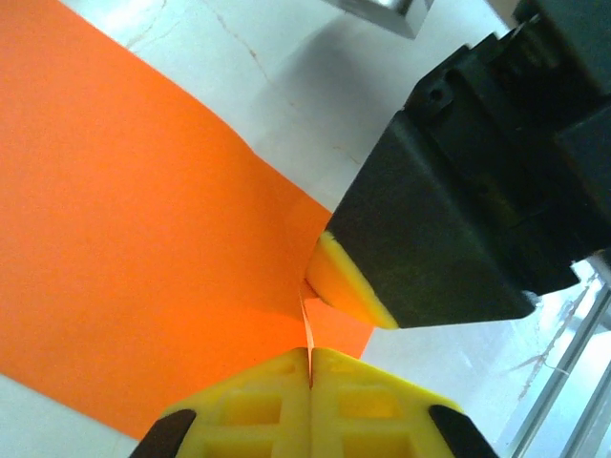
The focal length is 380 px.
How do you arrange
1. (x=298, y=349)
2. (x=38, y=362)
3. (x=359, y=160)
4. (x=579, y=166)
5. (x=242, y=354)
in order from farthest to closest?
(x=359, y=160)
(x=242, y=354)
(x=38, y=362)
(x=298, y=349)
(x=579, y=166)

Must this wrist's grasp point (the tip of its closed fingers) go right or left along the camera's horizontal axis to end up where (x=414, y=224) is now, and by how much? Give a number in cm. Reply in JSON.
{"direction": "right", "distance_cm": 2.5}

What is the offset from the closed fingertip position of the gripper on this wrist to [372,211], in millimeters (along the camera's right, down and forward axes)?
(16, -39, 3)

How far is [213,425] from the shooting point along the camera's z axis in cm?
5.9

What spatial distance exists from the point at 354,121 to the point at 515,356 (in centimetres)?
13.4

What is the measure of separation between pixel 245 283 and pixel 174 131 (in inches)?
2.31

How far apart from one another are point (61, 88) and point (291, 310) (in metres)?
0.106

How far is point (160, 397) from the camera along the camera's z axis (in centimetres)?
12.0

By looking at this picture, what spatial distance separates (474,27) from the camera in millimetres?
190

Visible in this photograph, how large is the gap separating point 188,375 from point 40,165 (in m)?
0.081

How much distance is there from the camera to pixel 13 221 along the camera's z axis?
0.360 ft

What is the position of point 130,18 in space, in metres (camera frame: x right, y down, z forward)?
(-0.060, -0.072, 0.128)

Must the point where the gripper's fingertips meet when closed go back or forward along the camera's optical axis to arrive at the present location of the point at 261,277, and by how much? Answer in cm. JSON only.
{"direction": "forward", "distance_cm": 4.2}

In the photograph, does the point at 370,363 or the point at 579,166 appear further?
the point at 370,363

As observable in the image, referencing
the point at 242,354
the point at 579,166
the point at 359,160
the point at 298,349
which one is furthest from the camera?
the point at 359,160

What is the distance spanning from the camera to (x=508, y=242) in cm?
9.0

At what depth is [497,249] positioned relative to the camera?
3.49 inches

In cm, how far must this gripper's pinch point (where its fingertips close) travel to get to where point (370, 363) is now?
6.3

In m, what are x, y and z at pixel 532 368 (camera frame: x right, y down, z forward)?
(0.110, 0.068, 0.181)

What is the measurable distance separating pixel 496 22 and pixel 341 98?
110mm

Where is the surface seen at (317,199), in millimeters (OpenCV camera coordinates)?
(4, -11, 147)

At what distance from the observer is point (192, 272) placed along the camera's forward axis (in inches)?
4.99

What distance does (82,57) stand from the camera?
121 mm

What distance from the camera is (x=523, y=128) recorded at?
78mm

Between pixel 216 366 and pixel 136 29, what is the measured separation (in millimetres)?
119

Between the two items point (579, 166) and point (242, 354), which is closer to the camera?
point (579, 166)

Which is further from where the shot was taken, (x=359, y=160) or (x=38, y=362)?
(x=359, y=160)
